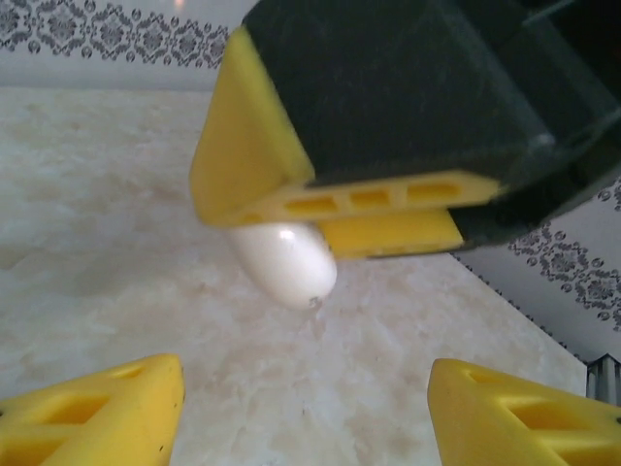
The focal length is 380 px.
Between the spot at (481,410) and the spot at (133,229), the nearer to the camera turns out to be the spot at (481,410).
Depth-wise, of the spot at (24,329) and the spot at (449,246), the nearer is the spot at (449,246).
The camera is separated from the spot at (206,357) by 291 millimetres.
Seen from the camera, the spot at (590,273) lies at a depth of 544 millimetres.
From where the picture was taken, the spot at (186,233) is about 381 millimetres away.
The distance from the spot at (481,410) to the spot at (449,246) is 64 millimetres.
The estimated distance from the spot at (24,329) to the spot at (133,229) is 127 millimetres.
